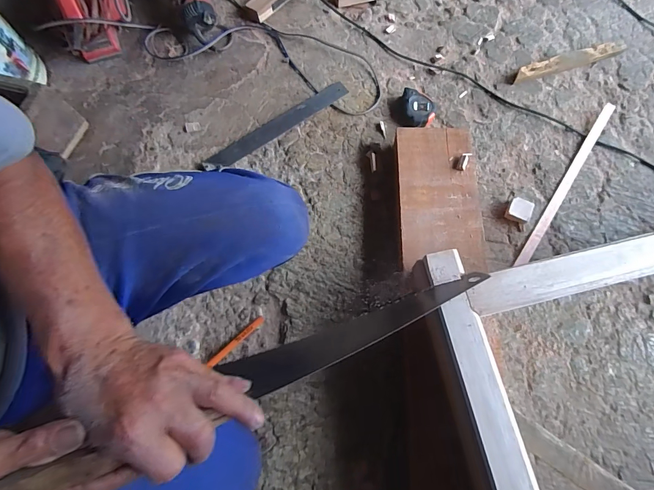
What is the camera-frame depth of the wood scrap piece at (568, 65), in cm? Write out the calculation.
Opposite edges: (513, 76), (625, 47)
True size parallel to the image plane ≈ 28.2 cm
Apparent size = √((625 − 513)² + (76 − 47)²) = 116 px
Focal length ≈ 370 px
Depth = focal length × true size ÷ apparent size = 370 × 28.2 ÷ 116 = 89.9 cm
